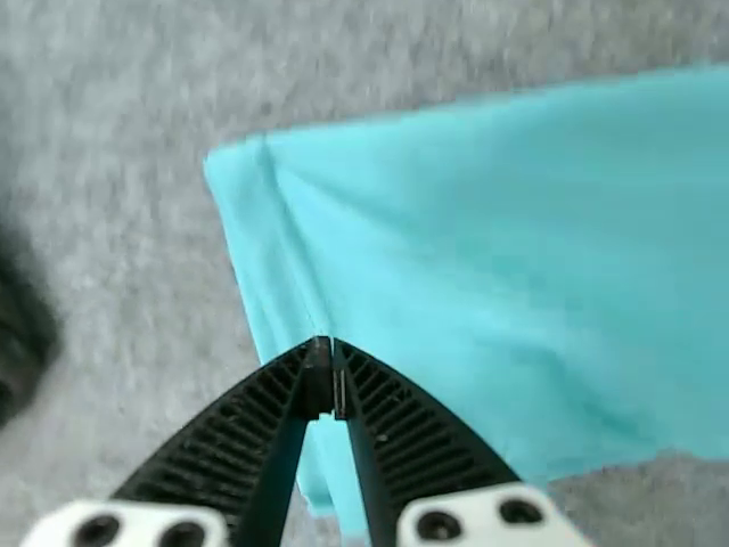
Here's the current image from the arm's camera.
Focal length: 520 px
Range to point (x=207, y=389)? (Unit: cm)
About 19.0 cm.
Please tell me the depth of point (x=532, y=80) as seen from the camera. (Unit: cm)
About 16.4 cm.
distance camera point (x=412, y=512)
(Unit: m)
About 0.073 m.
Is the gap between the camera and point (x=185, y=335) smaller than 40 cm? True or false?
True.
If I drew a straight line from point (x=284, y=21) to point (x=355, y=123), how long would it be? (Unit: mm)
About 38 mm.
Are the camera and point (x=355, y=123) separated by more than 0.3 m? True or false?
False.
